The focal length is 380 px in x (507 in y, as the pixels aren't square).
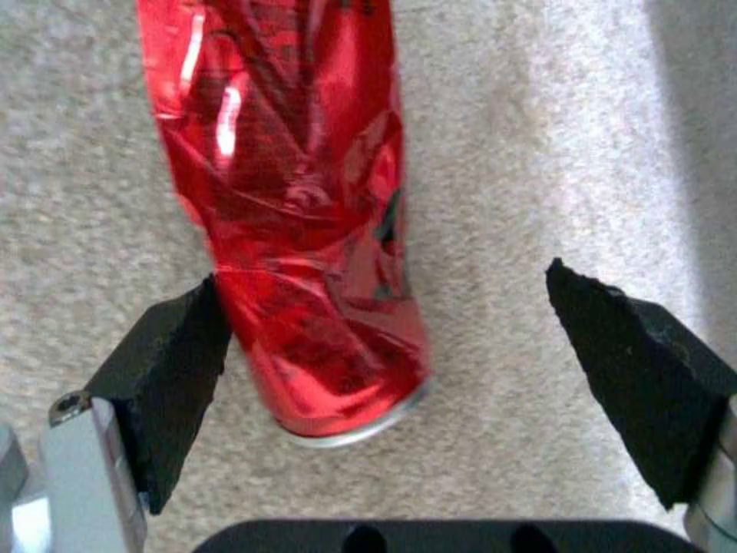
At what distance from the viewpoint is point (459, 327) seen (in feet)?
0.564

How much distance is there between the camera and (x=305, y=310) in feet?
0.329

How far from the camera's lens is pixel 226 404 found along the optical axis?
13.1cm

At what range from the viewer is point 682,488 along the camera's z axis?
0.078 metres

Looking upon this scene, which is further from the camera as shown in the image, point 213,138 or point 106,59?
point 106,59

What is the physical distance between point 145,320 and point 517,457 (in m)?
0.169

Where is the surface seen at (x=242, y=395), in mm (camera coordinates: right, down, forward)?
(-45, 31, 133)

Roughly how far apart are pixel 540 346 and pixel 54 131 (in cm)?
20.8

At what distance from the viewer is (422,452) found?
0.163 metres

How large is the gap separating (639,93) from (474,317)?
0.532ft

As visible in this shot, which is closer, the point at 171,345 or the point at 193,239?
the point at 171,345

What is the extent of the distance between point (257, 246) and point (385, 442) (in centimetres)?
8.8

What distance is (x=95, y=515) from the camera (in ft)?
0.185

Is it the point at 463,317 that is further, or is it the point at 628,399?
the point at 463,317

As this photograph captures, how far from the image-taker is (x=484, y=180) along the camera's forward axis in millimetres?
179

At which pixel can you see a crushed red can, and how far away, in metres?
(299, 215), 0.100 metres

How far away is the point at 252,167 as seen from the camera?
0.095m

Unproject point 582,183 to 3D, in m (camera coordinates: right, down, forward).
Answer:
(0.118, -0.040, 0.207)
